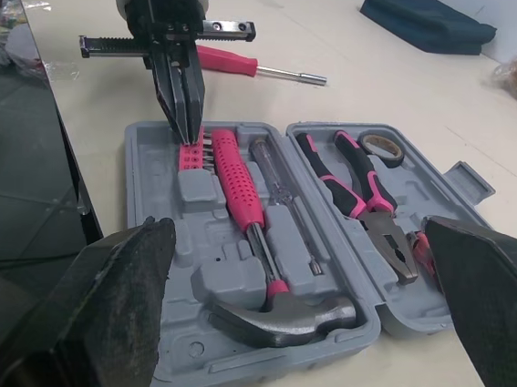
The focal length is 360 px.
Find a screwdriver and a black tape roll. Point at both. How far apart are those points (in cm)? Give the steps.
Screwdriver: pixel (220, 60), depth ≈ 41.7 cm
Black tape roll: pixel (377, 145), depth ≈ 35.6 cm
Gap across the image ≈ 19.6 cm
Depth gap = 41.7 − 35.6 = 6.1 cm
Total distance = √(gap across the image² + depth gap²) = √(19.6² + 6.1²) = 20.5 cm
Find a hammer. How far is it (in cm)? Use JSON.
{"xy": [287, 322], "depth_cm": 18.8}
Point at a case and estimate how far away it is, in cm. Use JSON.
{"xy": [214, 267], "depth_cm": 20.2}
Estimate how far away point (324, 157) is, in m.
0.317
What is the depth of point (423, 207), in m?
0.293
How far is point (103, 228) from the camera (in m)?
0.219
